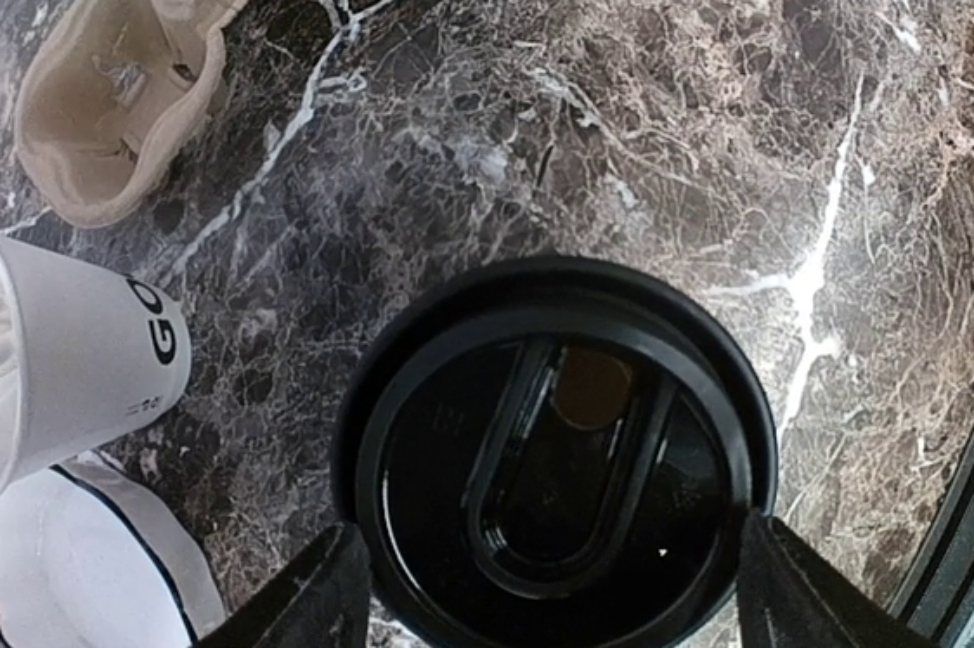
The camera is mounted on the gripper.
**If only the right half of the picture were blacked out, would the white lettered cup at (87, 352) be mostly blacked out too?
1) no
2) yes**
1) no

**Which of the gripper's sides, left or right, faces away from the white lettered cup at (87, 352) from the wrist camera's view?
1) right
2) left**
1) right

